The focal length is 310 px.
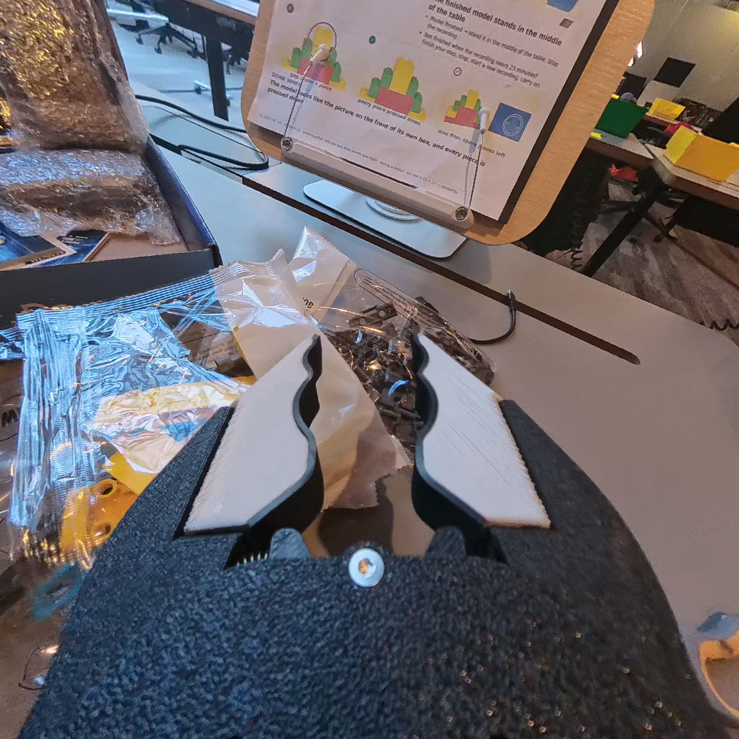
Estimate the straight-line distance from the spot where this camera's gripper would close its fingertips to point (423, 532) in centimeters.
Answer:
11.3

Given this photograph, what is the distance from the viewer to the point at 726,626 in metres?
0.167

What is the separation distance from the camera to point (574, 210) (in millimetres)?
1410

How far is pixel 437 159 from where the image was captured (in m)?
0.304

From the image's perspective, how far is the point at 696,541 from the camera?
0.687 ft

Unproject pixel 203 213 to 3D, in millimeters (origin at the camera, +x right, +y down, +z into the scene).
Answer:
(-182, -171, 339)

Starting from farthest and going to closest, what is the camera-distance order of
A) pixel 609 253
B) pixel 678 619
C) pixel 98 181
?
1. pixel 609 253
2. pixel 98 181
3. pixel 678 619

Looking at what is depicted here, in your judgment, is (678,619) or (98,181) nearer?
(678,619)

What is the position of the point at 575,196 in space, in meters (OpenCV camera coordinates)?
(0.932, -0.782, 1.404)

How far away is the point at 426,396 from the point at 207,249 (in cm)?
18.2

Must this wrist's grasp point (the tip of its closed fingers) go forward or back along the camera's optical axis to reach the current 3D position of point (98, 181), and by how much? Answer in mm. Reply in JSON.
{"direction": "forward", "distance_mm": 105}

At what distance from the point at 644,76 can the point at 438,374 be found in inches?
226.09

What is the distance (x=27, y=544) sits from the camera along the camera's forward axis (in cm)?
11.9

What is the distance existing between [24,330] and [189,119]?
54.8 centimetres

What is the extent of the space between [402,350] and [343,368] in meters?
0.070

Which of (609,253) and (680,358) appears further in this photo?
(609,253)

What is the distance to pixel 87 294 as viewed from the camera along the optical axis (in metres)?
0.178

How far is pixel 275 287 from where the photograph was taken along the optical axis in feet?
0.602

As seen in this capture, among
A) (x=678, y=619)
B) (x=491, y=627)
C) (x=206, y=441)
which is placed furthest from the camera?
(x=678, y=619)

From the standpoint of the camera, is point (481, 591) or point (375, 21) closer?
point (481, 591)

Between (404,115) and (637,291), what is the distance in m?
2.537

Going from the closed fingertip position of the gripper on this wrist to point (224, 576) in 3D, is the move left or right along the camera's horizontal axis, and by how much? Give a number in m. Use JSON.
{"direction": "left", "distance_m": 0.023}

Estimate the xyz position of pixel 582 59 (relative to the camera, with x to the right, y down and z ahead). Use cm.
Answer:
(18.3, -26.6, 26.7)

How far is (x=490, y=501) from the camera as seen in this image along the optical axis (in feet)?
0.218

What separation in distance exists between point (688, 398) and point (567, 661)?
0.402 meters

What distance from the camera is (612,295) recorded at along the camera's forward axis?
0.431 metres

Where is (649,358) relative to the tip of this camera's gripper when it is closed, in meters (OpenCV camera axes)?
(0.313, 0.002, 0.194)
